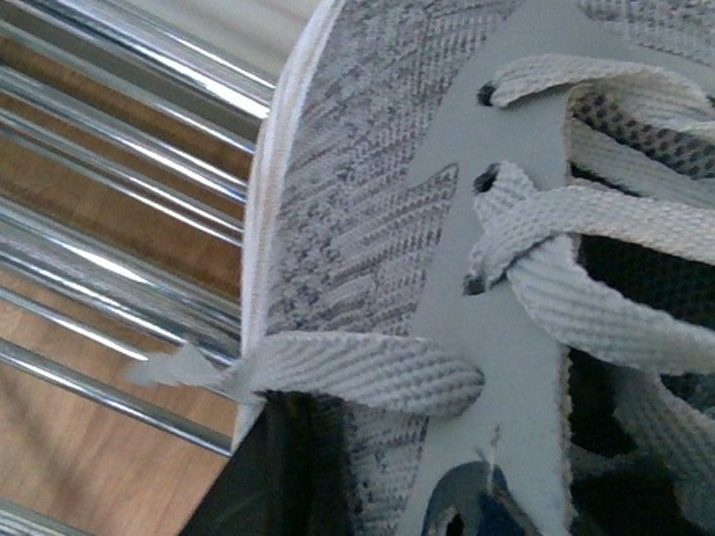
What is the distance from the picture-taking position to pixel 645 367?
2.67 inches

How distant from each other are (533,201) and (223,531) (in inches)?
1.95

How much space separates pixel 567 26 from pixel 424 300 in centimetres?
5.1

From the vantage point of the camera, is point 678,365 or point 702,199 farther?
point 702,199

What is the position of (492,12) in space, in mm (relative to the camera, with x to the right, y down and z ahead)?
(22, -42, 108)

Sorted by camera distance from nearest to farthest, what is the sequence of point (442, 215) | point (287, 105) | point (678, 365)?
point (678, 365), point (442, 215), point (287, 105)

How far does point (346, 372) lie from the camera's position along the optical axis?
0.076 meters

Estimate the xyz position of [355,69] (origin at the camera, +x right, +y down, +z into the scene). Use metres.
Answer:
(0.000, -0.033, 0.109)

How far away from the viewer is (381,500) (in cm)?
7.7

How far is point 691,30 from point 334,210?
6.2 cm

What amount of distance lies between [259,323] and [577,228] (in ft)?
0.176

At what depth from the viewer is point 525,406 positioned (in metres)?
0.068

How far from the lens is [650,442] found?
0.075m

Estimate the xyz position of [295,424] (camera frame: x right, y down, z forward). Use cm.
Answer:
(-0.8, 1.9, 8.0)

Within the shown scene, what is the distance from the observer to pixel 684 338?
0.067 meters

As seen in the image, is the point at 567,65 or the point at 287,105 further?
the point at 287,105

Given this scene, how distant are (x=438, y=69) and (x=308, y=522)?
0.232ft

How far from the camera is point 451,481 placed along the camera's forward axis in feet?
0.232

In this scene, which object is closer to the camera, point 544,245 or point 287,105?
point 544,245

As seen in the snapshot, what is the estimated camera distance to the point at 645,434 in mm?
75

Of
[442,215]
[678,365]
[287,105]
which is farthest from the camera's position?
[287,105]

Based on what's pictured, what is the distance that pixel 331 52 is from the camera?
111 mm
